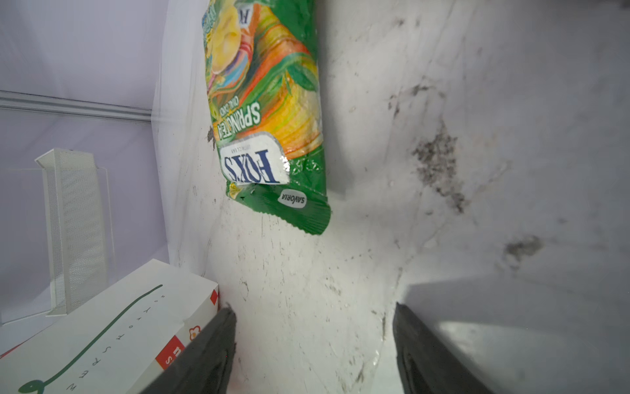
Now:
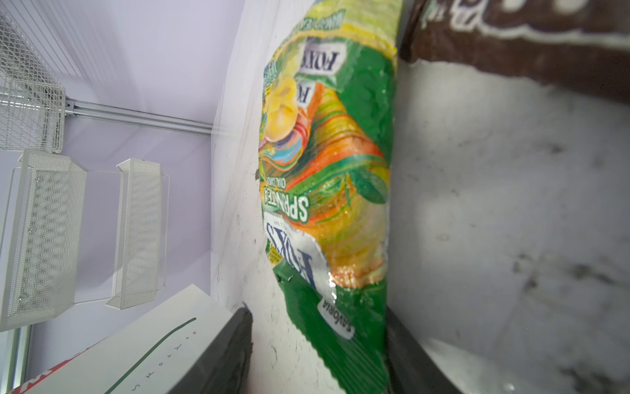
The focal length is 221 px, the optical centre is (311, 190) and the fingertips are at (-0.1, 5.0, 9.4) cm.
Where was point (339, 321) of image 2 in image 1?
[295, 200]
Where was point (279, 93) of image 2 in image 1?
[221, 28]
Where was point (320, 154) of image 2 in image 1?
[263, 61]
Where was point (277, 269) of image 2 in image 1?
[239, 195]
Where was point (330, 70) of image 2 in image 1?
out of view
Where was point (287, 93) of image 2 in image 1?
[230, 21]
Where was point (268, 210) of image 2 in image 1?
[224, 145]
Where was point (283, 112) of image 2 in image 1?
[227, 39]
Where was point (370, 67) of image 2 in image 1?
out of view
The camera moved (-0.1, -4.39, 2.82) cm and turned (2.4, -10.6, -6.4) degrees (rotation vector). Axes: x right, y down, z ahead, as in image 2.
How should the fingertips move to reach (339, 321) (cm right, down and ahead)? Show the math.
Same point in image 1: (295, 200)
Lens distortion: small
Corrected for the turn = (295, 200) rotated by (-2.4, 10.6, 6.4) degrees = (334, 210)
Parallax in y = 210 - 321 = -111 px
Pixels from centre = 210 - 190 = 20 px
Depth = (focal length * move down - pixels from centre * move ahead) / parallax = (221 * (-4.39) - 20 * 2.82) / (-111) = (-970.19 - 56.4) / (-111) = -1026.59 / (-111) = 9.2 cm
Right of the camera ≈ 1.2 cm
Down from the camera ≈ 5.2 cm
From the fingertips = (right, down, depth) - fingertips = (1.2, 5.2, 9.2) - (-0.1, 5.0, 9.4) = (1.3, 0.2, -0.2) cm
Would the fingertips close on that exact spot? yes
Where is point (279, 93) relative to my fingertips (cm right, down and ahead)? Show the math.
Same point in image 1: (221, 28)
Lens distortion: small, but non-square pixels can throw off triangulation
Depth by eye ≈ 11.6 cm
Right of the camera ≈ -1.7 cm
Down from the camera ≈ -4.8 cm
From the fingertips = (right, down, depth) - fingertips = (-1.7, -4.8, 11.6) - (-0.1, 5.0, 9.4) = (-1.6, -9.8, 2.2) cm
Would the fingertips close on that exact spot? no
